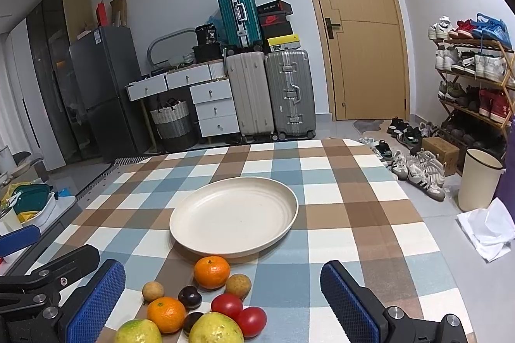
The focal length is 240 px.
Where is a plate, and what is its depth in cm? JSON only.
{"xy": [234, 217], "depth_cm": 37.8}
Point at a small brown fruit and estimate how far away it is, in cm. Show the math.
Location: (238, 283)
Edges: (227, 280), (249, 290)
Span in pixels = √((249 − 227)² + (290 − 280)²) = 24 px
Physical span ≈ 2.6 cm
Distance = focal length × physical span ÷ span in pixels = 240 × 2.6 ÷ 24 = 26.0 cm
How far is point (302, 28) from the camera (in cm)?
186.5
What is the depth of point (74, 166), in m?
2.96
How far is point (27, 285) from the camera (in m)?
0.09
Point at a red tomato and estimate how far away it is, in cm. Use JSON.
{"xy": [251, 320], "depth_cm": 19.4}
